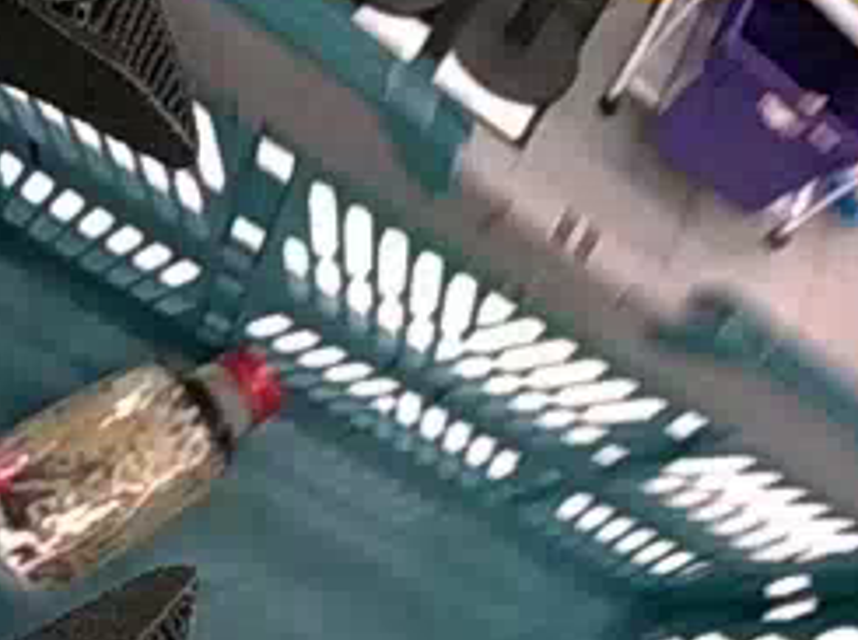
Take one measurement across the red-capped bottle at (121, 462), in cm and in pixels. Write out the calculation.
Real span ~ 6.6 cm
Edge pixels: (80, 391), (160, 527)
Apparent span = sqrt((160 - 80)**2 + (527 - 391)**2) = 158 px
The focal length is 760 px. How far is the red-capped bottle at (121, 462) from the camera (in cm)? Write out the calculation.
Depth = focal length * real span / apparent span = 760 * 6.6 / 158 = 31.7 cm
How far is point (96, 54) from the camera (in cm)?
15.4
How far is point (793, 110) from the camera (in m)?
1.602
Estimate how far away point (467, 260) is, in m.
0.251
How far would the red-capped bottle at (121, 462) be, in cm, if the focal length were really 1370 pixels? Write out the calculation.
Depth = focal length * real span / apparent span = 1370 * 6.6 / 158 = 57.2 cm
